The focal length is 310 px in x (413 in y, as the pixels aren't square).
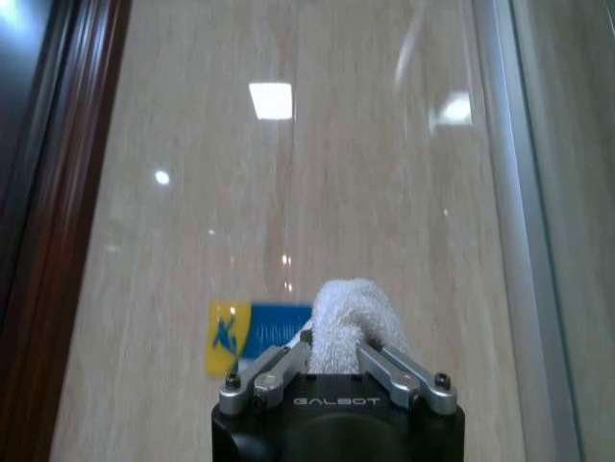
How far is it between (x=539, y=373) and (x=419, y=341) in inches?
4.75

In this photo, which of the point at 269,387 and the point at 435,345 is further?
the point at 435,345

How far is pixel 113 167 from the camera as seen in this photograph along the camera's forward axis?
16.12 inches

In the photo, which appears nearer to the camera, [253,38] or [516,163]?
[516,163]

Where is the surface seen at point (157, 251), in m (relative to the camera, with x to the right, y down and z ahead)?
(-0.190, 0.013, 0.383)

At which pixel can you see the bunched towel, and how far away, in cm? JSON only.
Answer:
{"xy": [350, 318], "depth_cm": 17.8}

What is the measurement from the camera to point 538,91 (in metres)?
0.39

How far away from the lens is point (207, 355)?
0.35 meters

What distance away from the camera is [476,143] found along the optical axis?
1.333ft

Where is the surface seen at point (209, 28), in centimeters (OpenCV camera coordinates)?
(-15.1, -22.9, 45.7)

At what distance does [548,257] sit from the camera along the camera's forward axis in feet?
1.14

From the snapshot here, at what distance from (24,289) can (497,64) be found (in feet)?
2.04

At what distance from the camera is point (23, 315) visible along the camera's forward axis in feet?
1.17

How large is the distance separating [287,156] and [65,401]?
330 millimetres

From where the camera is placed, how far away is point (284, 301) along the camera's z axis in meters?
0.37

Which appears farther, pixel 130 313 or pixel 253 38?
pixel 253 38

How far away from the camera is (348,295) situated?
18.6cm

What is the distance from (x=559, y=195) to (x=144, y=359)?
0.49 metres
